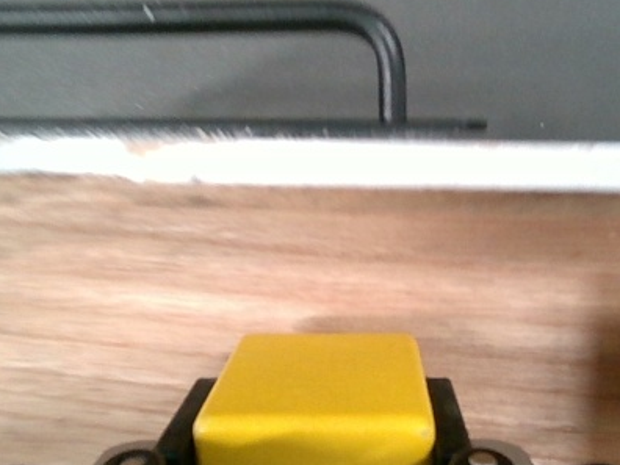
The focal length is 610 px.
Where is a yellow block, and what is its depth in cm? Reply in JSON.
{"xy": [312, 432], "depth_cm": 12.4}
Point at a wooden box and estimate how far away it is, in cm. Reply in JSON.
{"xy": [44, 291], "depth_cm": 21.0}
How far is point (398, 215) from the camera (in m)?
0.195
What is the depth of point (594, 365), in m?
0.203
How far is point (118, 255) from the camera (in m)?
0.206
